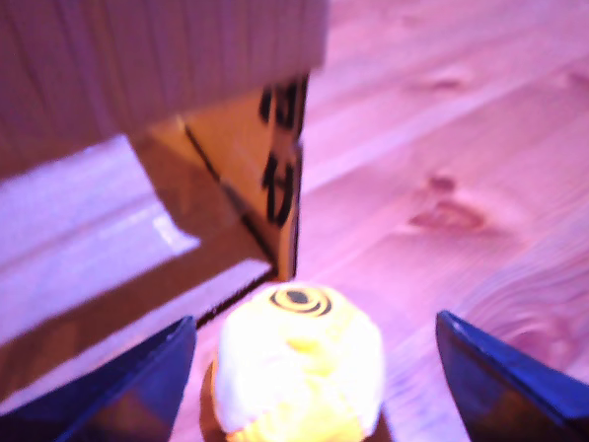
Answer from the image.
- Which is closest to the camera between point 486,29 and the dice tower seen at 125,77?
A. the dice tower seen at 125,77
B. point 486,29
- A
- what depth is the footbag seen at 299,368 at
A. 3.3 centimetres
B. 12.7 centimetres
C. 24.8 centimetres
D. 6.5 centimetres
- B
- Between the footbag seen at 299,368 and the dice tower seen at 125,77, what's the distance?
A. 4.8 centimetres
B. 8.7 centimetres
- B
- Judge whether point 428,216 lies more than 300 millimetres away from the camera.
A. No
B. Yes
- A
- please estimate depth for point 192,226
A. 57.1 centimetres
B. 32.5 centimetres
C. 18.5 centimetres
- C
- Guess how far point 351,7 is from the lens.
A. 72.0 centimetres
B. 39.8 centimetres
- B
